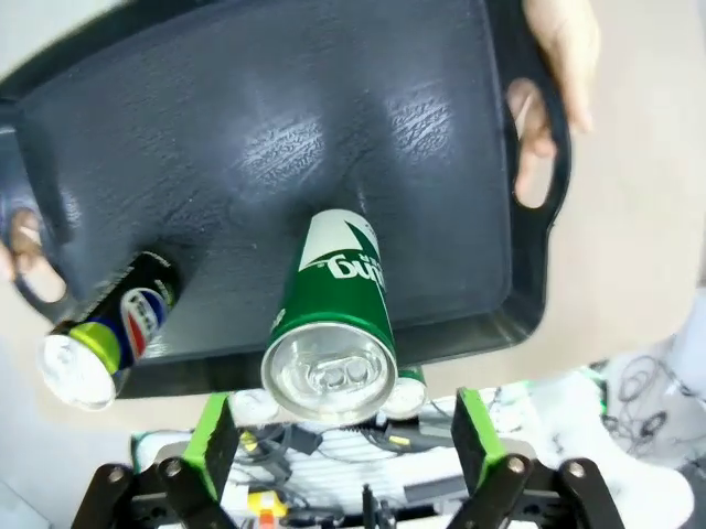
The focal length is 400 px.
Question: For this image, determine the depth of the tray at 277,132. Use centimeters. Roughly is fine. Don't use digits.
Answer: Thirty-two centimetres

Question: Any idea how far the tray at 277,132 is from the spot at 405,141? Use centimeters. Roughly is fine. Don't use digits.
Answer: Eleven centimetres

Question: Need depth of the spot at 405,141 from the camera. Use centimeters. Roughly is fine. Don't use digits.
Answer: Thirty-three centimetres

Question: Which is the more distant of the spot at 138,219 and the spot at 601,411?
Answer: The spot at 601,411

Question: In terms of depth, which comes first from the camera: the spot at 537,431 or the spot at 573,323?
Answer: The spot at 573,323

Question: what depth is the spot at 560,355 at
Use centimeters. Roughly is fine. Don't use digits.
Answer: Fifty-three centimetres

